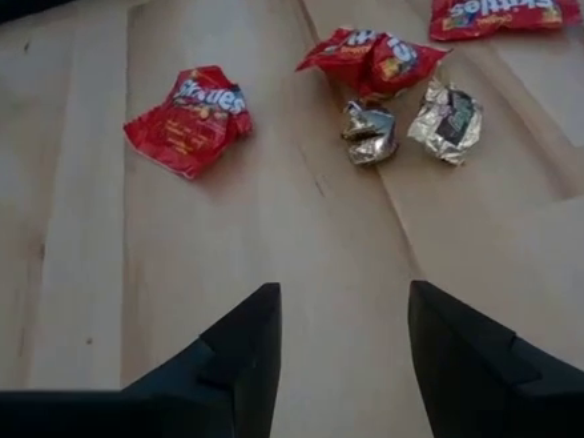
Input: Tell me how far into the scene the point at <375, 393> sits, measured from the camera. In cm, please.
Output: 16.4 centimeters
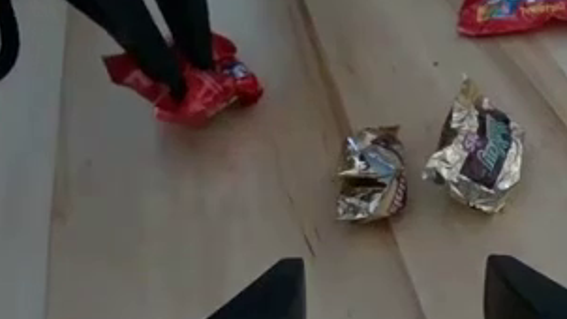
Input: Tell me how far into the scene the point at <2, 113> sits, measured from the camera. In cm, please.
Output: 33.2 centimeters
